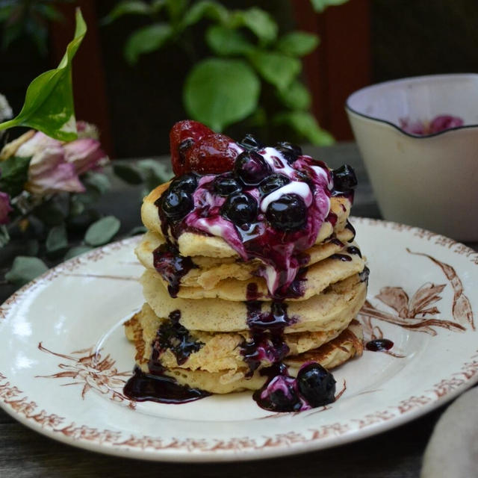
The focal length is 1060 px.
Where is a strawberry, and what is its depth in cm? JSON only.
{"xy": [212, 154], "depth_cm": 48.1}
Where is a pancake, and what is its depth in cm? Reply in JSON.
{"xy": [258, 380], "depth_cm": 46.9}
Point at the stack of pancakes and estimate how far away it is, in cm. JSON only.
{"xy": [231, 314], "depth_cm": 47.3}
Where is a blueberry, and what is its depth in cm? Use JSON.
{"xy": [316, 385], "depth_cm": 44.5}
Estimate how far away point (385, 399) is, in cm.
42.7
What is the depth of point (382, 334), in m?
0.51
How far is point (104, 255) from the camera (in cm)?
58.9
